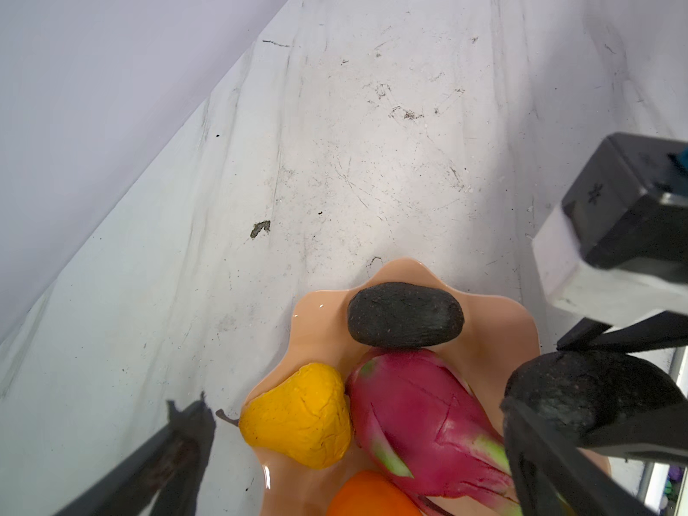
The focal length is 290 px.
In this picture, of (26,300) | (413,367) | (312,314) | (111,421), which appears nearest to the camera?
(413,367)

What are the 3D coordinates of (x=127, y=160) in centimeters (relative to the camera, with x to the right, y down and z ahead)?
(-36.0, -15.3, 50.6)

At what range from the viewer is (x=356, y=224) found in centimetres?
35.8

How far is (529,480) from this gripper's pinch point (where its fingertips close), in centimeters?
5.1

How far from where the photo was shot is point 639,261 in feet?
0.232

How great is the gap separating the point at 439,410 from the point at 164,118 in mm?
599

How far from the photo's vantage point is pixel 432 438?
0.585 ft

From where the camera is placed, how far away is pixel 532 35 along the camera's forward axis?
1.274 ft

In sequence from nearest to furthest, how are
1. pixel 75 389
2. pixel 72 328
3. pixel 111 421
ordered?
pixel 111 421 < pixel 75 389 < pixel 72 328

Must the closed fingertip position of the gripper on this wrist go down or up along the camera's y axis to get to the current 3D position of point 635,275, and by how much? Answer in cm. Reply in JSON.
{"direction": "up", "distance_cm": 4.5}

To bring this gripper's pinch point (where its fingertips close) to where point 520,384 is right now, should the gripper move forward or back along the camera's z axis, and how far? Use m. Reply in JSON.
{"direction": "forward", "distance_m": 0.064}

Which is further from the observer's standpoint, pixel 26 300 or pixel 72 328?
pixel 26 300

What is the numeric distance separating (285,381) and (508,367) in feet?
0.592

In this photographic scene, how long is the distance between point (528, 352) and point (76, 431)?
0.494 metres

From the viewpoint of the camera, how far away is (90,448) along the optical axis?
0.349 metres

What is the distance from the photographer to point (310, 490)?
0.801 feet

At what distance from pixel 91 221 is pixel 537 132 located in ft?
2.197

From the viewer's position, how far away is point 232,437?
0.307 metres

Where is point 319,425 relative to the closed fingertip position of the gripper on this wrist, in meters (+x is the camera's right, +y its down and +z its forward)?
(-0.022, 0.063, 0.117)

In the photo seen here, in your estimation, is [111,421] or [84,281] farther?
[84,281]

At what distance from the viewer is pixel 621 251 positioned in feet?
0.230

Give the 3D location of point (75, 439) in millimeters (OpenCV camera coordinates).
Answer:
(-312, 198, 359)

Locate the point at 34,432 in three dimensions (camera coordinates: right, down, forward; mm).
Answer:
(-377, 199, 378)

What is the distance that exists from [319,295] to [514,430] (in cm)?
19.4

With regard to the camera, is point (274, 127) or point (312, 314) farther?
point (274, 127)

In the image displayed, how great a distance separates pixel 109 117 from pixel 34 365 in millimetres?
346

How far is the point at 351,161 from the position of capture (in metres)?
0.396
